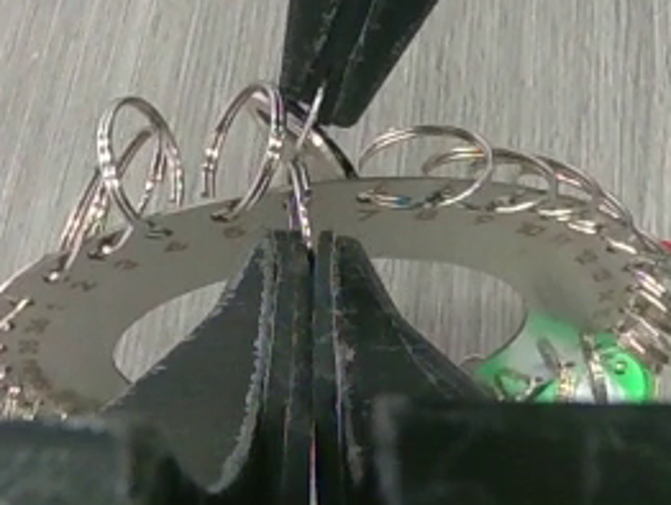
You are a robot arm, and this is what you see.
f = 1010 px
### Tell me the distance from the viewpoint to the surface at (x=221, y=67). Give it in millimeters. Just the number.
323

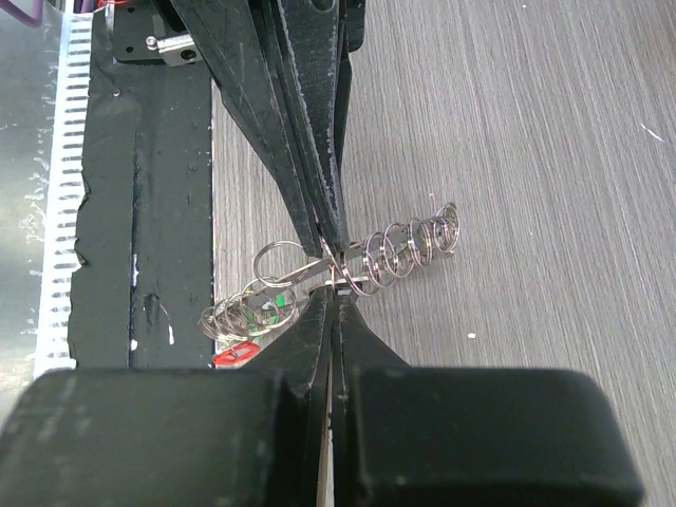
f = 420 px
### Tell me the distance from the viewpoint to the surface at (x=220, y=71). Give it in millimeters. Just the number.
111

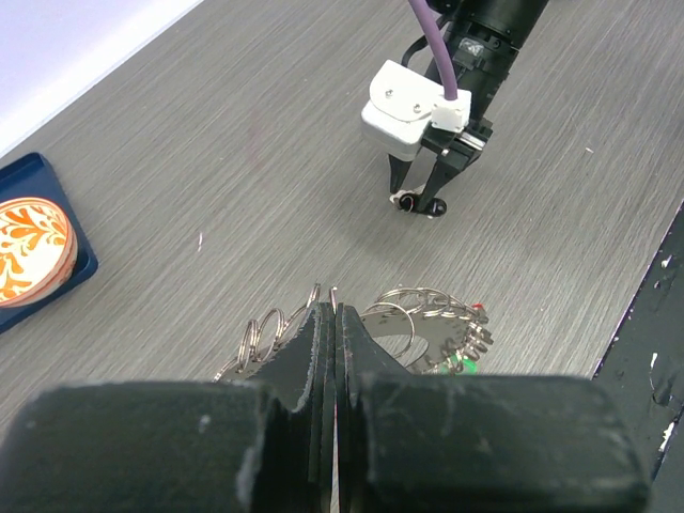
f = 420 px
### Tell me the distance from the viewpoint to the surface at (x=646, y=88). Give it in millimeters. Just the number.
464

